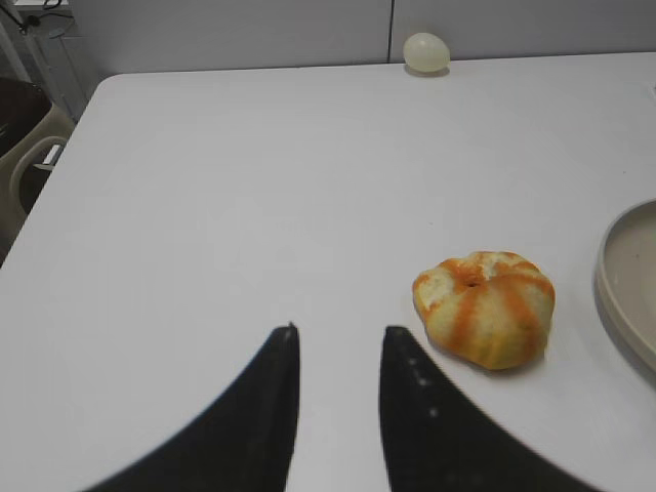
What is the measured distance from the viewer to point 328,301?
0.390 metres

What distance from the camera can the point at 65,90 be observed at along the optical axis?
0.915 m

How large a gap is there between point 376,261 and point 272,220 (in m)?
0.105

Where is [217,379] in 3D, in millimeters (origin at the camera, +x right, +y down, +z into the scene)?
(-76, 104, 351)

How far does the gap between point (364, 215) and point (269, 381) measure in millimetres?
367

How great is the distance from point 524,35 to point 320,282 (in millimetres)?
441

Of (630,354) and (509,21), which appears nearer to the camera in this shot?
(630,354)

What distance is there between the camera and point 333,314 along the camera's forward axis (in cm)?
38.2

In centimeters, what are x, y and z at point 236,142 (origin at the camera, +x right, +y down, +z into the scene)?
(-9.8, -9.2, 53.8)

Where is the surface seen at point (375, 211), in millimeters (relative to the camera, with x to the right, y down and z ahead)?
(43, -16, 455)

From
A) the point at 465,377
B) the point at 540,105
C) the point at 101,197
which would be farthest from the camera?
the point at 540,105

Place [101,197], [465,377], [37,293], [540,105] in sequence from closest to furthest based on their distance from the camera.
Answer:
[465,377] < [37,293] < [101,197] < [540,105]

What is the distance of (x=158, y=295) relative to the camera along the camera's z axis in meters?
0.402

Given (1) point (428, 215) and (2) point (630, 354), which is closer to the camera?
(2) point (630, 354)

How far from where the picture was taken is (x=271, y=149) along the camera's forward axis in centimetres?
52.7

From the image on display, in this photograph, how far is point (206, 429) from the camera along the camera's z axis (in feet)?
0.243

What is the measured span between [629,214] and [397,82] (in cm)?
31.0

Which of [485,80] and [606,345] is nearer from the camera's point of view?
[606,345]

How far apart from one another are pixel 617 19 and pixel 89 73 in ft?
2.292

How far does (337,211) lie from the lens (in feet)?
1.501

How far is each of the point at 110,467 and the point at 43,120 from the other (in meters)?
0.648

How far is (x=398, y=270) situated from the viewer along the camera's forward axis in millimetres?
408

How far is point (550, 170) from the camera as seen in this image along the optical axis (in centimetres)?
48.6
